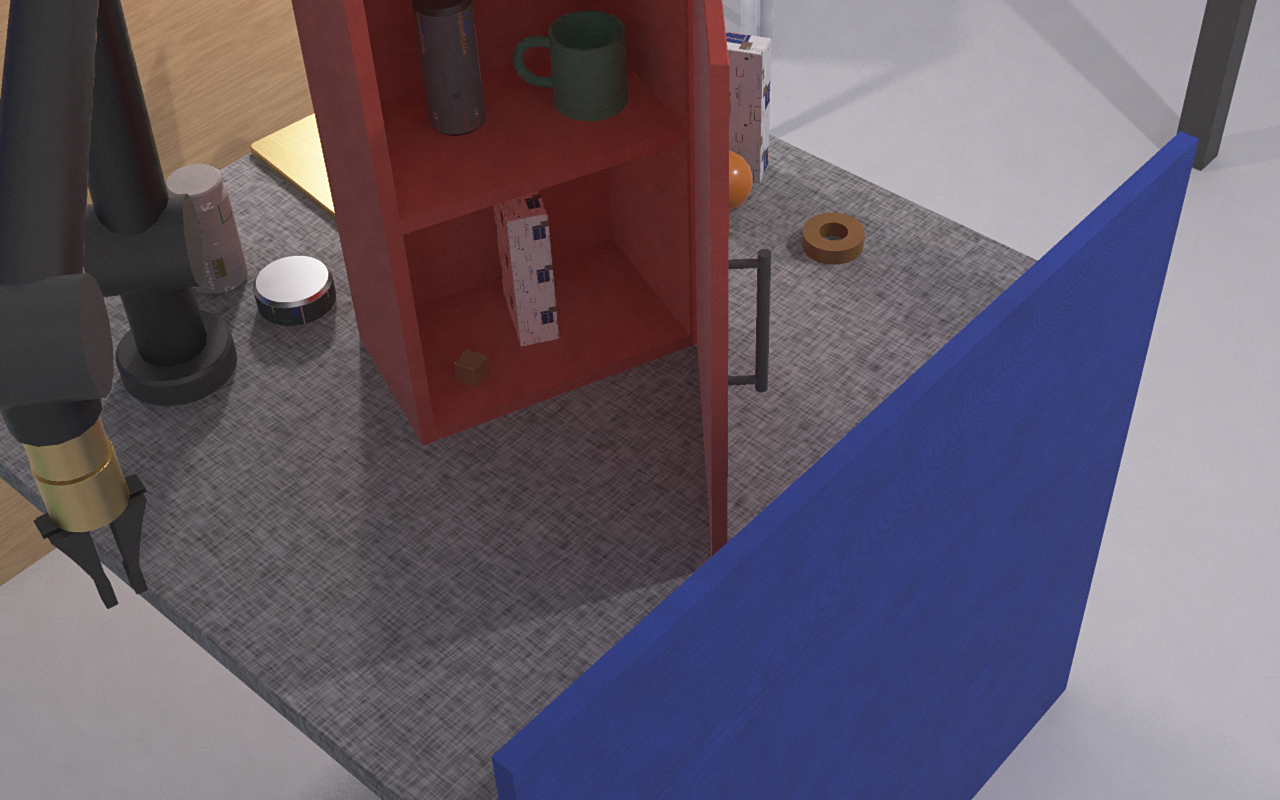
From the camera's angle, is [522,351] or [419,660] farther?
[522,351]

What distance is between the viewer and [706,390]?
149.6cm

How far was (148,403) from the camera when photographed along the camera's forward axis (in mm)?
1703

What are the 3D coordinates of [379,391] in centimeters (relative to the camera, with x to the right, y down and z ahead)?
(-26.7, -0.9, 171.0)

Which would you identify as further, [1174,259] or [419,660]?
[1174,259]

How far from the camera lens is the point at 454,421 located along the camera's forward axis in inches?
65.09

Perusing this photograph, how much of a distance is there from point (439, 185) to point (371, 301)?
18.6 centimetres

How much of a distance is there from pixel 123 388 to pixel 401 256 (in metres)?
0.415

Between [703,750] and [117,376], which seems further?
[117,376]

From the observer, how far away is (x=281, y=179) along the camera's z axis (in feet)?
6.486

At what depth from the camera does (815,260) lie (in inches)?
72.28

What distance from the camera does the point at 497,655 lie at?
1464mm

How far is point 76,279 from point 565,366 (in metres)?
0.614

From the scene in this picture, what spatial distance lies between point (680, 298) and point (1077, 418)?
428 mm

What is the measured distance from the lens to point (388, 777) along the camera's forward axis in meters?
1.378

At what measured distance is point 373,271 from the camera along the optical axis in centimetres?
157.5

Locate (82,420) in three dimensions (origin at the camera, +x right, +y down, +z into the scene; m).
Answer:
(-0.410, 0.015, 1.230)
